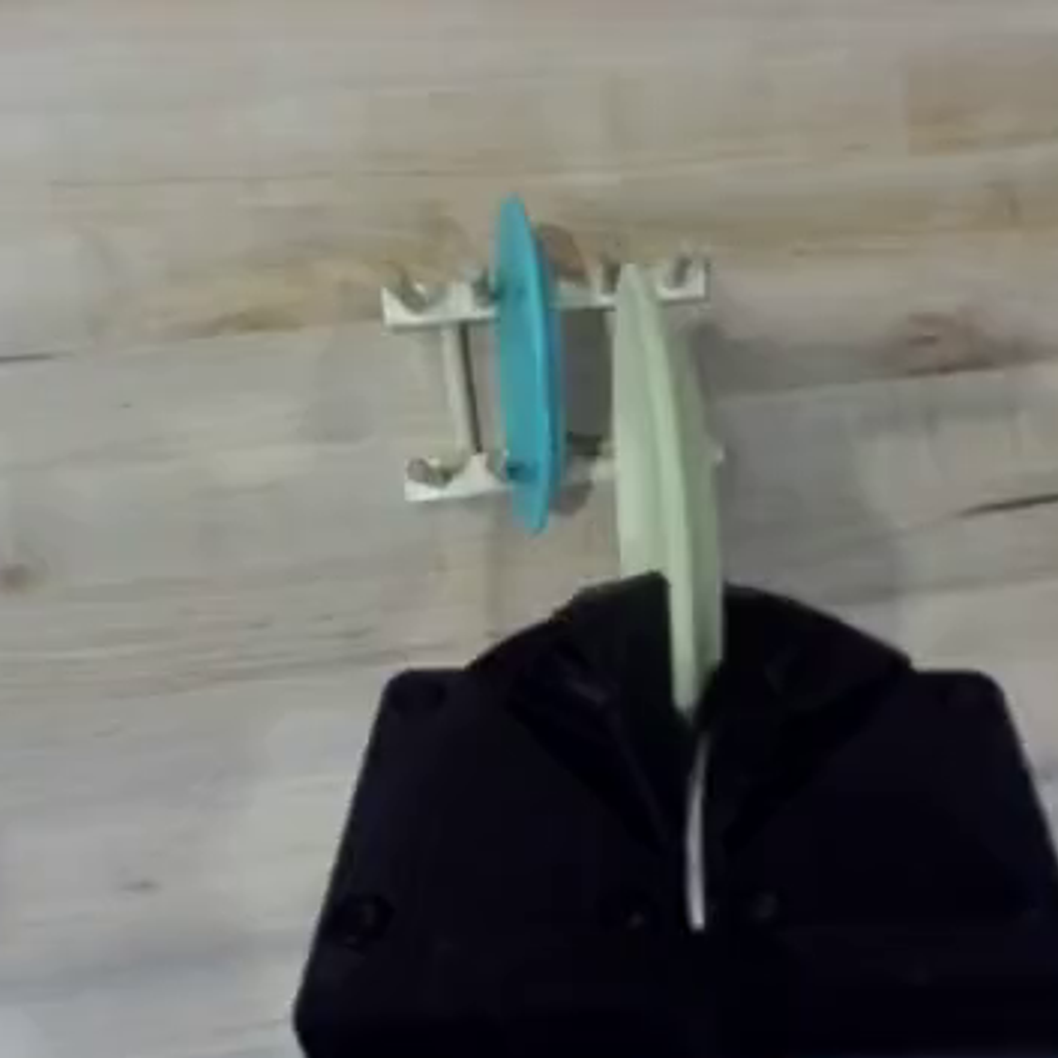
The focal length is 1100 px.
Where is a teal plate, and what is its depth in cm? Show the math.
Location: (526, 280)
Edges: (520, 201), (538, 530)
Size in pixels = √((538 - 520)² + (530 - 201)²) = 329 px
Real size ≈ 10.7 cm
Distance from the camera = focal length · real size / size in pixels = 1100 · 10.7 / 329 = 35.8 cm
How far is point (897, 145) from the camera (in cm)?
45.7
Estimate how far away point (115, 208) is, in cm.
42.6
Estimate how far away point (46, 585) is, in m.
0.427
